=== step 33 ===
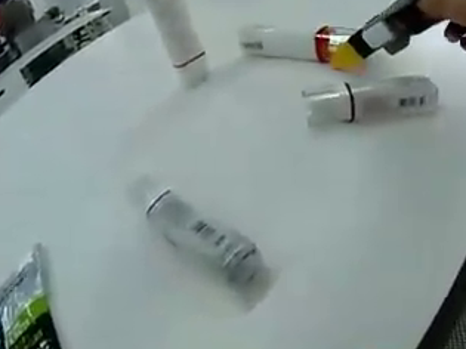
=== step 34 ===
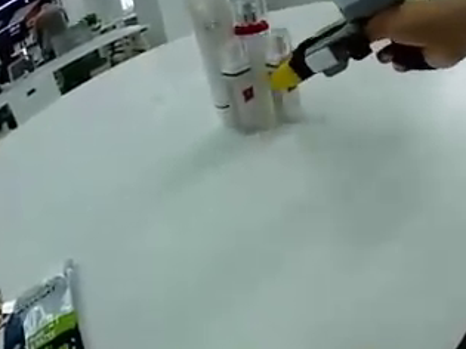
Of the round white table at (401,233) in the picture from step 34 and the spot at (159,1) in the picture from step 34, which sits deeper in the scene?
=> the spot at (159,1) in the picture from step 34
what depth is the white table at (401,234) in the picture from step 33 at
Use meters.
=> 0.169 m
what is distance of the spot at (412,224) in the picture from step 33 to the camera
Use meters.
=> 0.172 m
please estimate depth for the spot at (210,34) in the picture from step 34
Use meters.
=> 0.341 m
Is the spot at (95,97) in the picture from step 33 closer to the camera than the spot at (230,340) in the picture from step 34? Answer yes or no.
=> no
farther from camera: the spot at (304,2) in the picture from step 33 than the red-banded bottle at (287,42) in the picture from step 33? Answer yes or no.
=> yes
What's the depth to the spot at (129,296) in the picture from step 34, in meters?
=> 0.240 m
